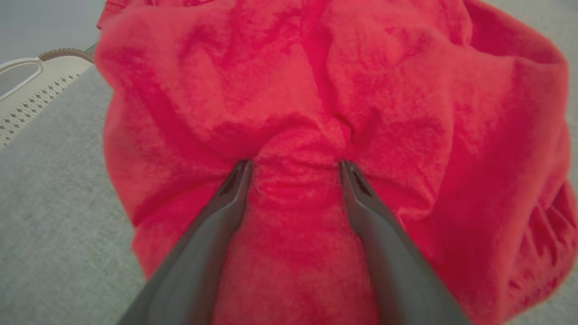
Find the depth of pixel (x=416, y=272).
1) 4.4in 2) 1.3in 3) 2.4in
3)
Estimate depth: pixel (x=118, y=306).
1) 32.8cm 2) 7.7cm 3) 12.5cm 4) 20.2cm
2)
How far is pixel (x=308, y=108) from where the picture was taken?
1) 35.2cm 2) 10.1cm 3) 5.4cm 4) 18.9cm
2)
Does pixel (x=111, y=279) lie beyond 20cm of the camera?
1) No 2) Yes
1)
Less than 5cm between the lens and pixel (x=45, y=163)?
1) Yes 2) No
2)
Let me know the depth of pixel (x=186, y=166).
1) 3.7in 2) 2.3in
1)
